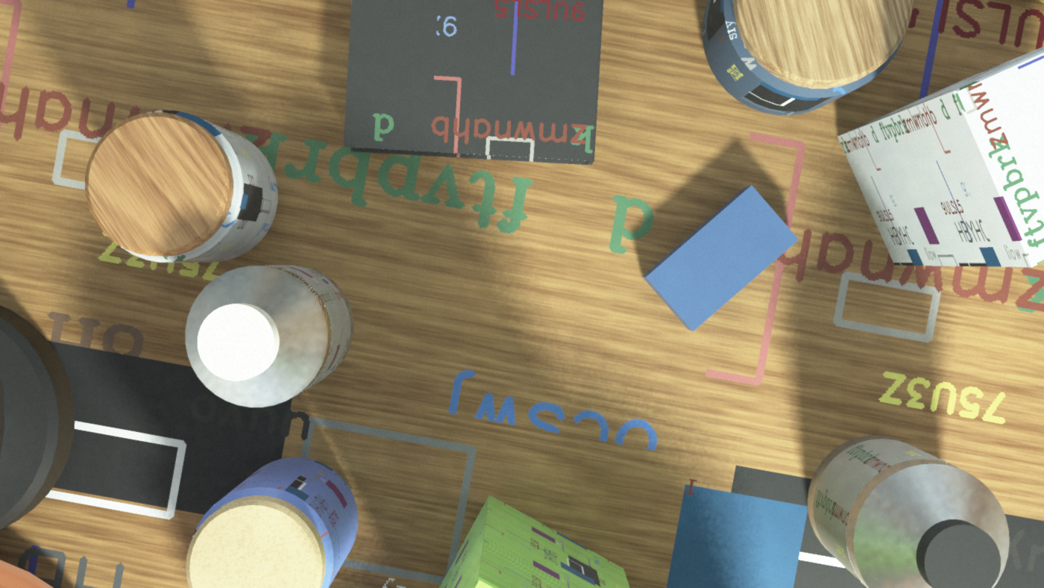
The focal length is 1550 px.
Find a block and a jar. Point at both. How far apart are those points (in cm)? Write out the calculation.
Block: pixel (720, 257), depth ~ 73.4 cm
Jar: pixel (180, 189), depth ~ 63.7 cm
Gap across the image ~ 23.5 cm
Depth gap = 73.4 - 63.7 = 9.7 cm
Distance = sqrt(gap across the image**2 + depth gap**2) = sqrt(23.5**2 + 9.7**2) = 25.4 cm
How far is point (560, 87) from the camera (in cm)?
72.4
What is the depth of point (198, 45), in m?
0.76
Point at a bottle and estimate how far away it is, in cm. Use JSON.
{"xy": [907, 518], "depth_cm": 63.5}
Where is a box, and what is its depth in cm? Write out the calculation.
Pixel: (960, 171)
Edge pixels: (939, 90), (1018, 266)
Span in pixels = sqrt((1018 - 939)**2 + (266 - 90)**2) = 193 px
Actual span ~ 7.1 cm
Depth = focal length * actual span / span in pixels = 1550 * 7.1 / 193 = 57.0 cm
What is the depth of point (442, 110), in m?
0.72
